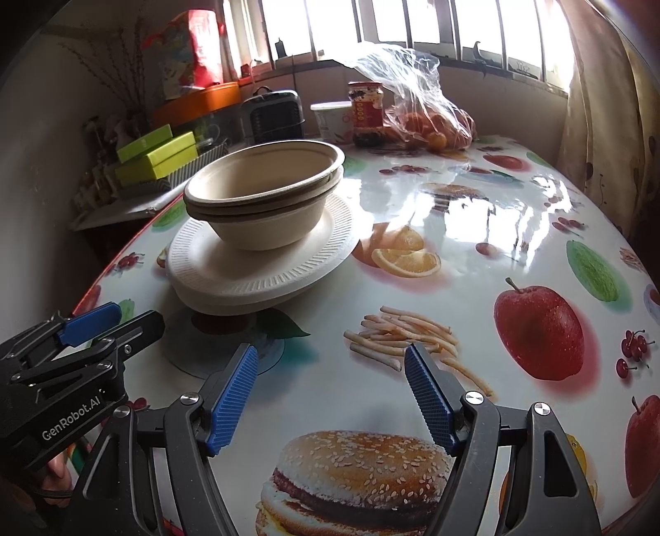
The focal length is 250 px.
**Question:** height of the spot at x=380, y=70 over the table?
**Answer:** 6.3 inches

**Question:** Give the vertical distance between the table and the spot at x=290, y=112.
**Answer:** 3.6 inches

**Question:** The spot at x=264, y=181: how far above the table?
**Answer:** 1.9 inches

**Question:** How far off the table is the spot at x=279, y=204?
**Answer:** 2.6 inches

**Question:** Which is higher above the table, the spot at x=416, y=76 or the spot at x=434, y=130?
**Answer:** the spot at x=416, y=76

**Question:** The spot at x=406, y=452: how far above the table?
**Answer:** 0.0 inches

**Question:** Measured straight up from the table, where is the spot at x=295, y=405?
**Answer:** 0.0 inches

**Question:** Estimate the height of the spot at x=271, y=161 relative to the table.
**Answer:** 2.5 inches

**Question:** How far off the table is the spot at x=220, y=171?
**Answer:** 2.9 inches

